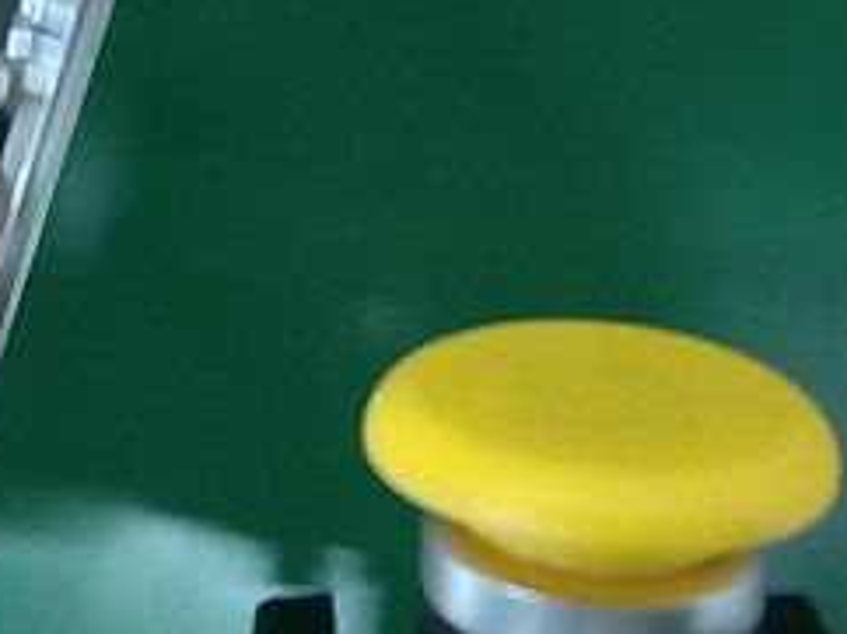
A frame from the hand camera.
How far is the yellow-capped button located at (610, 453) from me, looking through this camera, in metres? 0.114 metres
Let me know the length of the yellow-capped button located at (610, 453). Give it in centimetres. 3.5 centimetres
